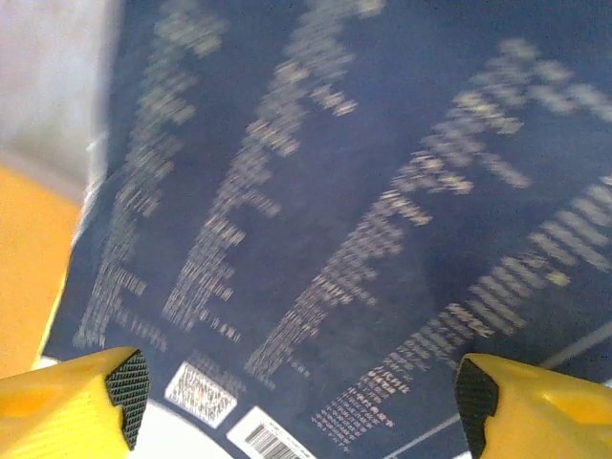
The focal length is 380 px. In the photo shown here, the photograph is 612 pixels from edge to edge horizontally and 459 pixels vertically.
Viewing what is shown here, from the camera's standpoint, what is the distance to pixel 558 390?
2.79 inches

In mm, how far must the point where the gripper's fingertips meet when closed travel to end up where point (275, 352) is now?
32

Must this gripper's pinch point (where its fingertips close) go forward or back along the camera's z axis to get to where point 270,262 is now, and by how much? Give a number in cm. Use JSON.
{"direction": "forward", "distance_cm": 1.9}

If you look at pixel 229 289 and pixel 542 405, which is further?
pixel 229 289

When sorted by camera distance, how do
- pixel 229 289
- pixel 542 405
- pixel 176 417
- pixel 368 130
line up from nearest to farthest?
1. pixel 542 405
2. pixel 368 130
3. pixel 229 289
4. pixel 176 417

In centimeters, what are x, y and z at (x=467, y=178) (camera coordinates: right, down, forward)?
(3.8, -1.2, 8.5)

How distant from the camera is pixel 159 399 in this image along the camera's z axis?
152 millimetres

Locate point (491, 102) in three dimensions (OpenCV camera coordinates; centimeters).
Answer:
(4.0, -2.7, 7.8)

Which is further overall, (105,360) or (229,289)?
(229,289)

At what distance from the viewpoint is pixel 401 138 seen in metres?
0.087

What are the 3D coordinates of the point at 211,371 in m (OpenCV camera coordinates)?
(-0.032, 0.051, 0.137)

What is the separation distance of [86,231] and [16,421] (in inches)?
3.22

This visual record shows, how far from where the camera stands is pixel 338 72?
8.7cm

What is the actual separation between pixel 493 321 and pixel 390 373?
0.111 ft

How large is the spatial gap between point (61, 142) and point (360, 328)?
0.418 feet

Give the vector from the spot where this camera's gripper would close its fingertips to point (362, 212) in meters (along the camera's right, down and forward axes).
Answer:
(0.015, -0.039, 0.003)

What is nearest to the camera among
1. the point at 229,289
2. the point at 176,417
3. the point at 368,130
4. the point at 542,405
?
the point at 542,405

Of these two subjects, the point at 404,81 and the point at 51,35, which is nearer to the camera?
the point at 404,81

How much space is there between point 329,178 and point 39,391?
77mm

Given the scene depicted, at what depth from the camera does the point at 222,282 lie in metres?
0.121

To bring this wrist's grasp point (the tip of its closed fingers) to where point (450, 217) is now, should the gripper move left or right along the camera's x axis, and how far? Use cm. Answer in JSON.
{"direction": "right", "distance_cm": 3.5}

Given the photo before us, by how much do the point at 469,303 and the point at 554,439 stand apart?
38 mm

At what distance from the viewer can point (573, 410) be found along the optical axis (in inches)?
2.80

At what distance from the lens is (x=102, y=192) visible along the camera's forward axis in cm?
12.4

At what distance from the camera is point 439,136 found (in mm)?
84

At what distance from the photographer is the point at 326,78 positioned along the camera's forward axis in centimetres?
8.9
